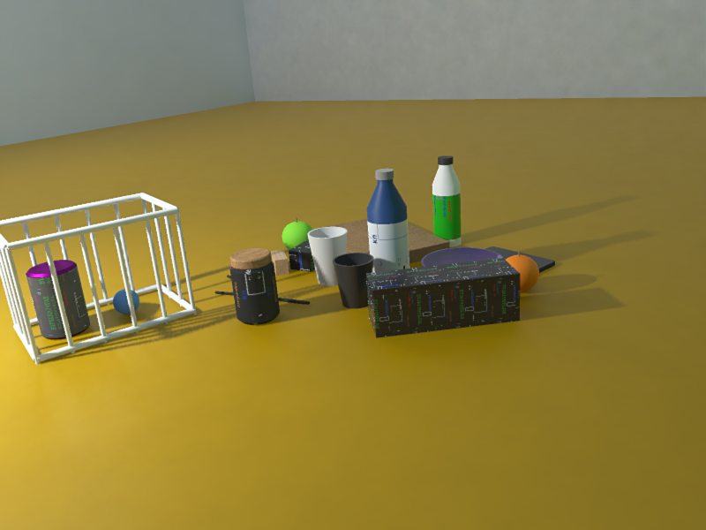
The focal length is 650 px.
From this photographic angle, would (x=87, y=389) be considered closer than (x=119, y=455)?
No

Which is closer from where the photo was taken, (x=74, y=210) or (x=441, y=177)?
(x=74, y=210)

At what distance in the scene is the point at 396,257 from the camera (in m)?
1.070

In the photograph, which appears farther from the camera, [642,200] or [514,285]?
[642,200]

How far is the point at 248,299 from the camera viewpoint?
0.991m

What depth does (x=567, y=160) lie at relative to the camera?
79.32 inches

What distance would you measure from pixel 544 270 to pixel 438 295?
30.4cm

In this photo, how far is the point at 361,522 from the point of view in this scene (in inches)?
22.96

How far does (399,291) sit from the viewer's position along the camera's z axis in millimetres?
915

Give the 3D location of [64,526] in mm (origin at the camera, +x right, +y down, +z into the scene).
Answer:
(-271, 246, 607)

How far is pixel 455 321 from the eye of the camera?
94.1 cm

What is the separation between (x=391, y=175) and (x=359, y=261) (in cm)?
14.9

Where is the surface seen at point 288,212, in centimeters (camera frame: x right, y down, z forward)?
(-16.7, -13.5, 166.2)

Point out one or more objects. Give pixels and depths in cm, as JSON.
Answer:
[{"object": "bottle", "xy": [446, 202], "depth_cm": 126.9}, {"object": "cup", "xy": [353, 278], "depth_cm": 101.6}, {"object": "jar", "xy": [254, 286], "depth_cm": 98.3}]

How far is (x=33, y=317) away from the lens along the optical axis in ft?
3.642

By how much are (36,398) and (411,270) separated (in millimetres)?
543

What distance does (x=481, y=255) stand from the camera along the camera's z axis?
3.823ft

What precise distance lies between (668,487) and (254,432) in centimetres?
42.5
